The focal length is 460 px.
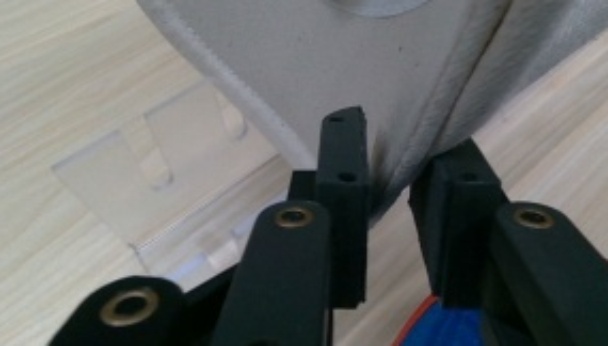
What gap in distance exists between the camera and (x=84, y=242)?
0.23m

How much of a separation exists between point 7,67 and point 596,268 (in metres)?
0.35

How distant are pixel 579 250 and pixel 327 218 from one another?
3.8 cm

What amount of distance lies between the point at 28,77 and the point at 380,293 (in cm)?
25.3

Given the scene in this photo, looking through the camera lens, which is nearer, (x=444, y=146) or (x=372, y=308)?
(x=444, y=146)

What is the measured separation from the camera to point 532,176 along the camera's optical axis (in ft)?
0.71

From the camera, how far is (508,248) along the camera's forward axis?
68 mm

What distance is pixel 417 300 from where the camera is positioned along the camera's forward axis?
19.5cm

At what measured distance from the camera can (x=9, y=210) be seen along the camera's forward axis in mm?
250

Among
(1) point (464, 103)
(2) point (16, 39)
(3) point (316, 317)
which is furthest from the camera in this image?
(2) point (16, 39)

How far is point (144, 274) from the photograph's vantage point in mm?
221

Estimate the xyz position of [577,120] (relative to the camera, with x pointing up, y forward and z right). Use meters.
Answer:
(0.028, 0.232, 0.146)

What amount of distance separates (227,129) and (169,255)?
0.208 ft

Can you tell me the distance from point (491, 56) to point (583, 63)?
230 mm

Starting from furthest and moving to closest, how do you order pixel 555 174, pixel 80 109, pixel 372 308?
pixel 80 109 > pixel 555 174 > pixel 372 308

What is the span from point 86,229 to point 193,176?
64 millimetres

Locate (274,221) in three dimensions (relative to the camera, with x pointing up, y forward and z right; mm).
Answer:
(-8, 76, -5)

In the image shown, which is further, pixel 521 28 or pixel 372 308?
pixel 372 308

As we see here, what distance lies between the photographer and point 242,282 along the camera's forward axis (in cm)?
6.3

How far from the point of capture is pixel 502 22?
6.7 cm

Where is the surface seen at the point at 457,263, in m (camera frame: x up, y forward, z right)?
(-0.017, 0.083, 0.028)

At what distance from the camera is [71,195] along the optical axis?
0.820 feet
